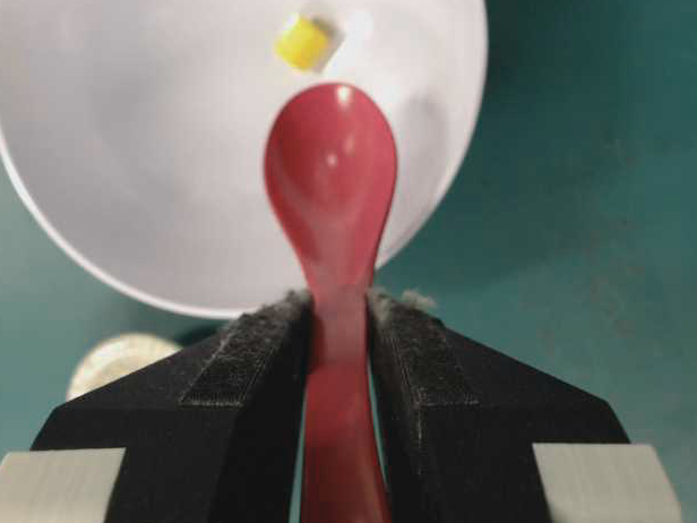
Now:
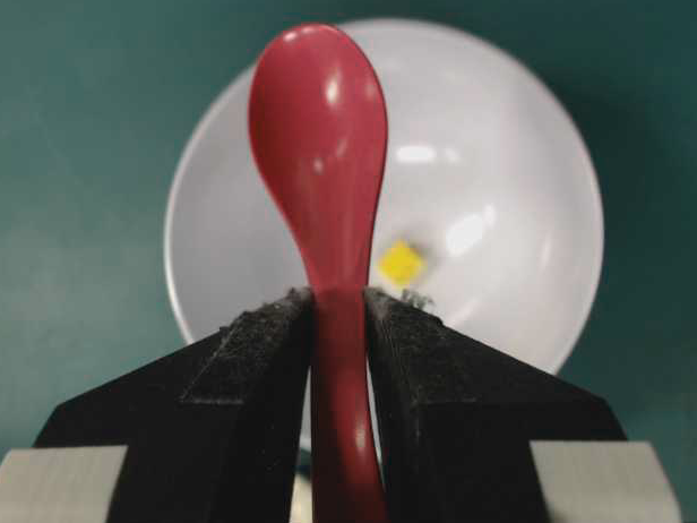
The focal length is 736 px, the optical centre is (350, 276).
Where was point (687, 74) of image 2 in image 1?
out of view
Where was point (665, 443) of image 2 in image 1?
[583, 277]
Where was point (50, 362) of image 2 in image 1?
out of view
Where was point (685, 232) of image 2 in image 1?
[612, 42]
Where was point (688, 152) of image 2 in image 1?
out of view
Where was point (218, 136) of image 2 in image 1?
out of view
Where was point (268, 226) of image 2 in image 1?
[138, 47]
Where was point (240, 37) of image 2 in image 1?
out of view
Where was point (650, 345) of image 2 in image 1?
[570, 172]
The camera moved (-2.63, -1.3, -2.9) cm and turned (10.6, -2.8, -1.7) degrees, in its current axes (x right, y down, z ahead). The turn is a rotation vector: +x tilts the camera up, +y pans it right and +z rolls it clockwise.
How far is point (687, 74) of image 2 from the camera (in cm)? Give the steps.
Match in image 1: out of view, so can't triangulate
Estimated depth ≈ 29.1 cm
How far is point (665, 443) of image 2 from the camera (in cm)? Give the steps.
Match in image 1: (583, 277)
Lens distortion: small
With the camera's turn undone = (583, 277) rotated by (-10.6, 2.8, 1.7) degrees = (626, 424)
Shift in x = 626 - 665 = -39 px
Pixels from centre = 626 - 350 = 276 px
Depth = (focal length * move right - pixels from centre * move ahead) / shift = (736 * (-2.63) - 276 * (-2.9)) / (-39) = (-1935.68 - (-800.4)) / (-39) = -1135.28 / (-39) = 29.1 cm
